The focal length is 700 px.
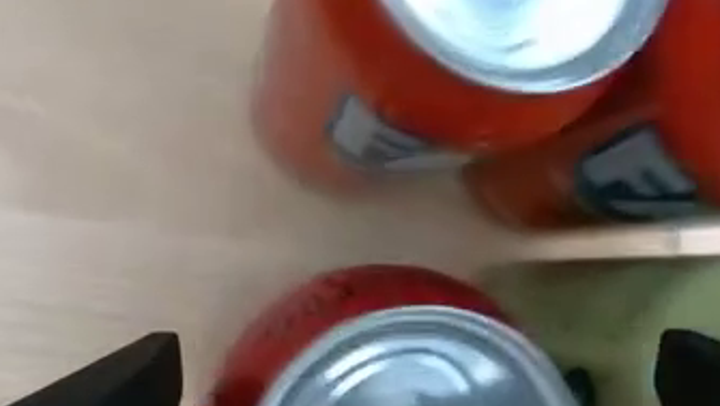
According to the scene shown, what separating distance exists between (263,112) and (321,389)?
0.127 meters

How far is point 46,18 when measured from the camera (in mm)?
214

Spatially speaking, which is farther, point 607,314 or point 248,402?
point 607,314

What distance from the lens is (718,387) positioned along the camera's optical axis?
8.9 cm

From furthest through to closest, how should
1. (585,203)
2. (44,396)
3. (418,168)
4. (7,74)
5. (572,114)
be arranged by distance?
(7,74) → (585,203) → (418,168) → (572,114) → (44,396)

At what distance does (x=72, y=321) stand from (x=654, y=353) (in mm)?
162

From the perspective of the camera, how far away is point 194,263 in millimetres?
216

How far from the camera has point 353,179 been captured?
0.649 feet

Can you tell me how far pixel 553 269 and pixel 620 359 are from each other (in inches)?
2.50

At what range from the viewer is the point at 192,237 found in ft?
0.713

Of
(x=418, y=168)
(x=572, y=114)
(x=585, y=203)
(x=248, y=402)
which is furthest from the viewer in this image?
(x=585, y=203)

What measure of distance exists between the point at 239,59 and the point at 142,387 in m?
0.154

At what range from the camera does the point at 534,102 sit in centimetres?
11.7

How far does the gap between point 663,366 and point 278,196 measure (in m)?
0.143

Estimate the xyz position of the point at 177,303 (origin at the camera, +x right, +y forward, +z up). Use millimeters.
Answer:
(-56, 214, -31)

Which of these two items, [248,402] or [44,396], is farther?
[248,402]

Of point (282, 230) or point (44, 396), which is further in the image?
point (282, 230)

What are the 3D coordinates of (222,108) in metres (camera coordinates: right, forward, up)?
(-0.044, 0.224, 0.030)

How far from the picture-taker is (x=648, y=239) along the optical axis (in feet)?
0.835

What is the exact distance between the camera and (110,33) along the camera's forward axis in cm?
21.8

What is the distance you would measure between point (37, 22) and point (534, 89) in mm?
165

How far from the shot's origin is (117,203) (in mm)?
213

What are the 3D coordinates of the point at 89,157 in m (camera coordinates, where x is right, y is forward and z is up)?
(-0.082, 0.213, 0.014)
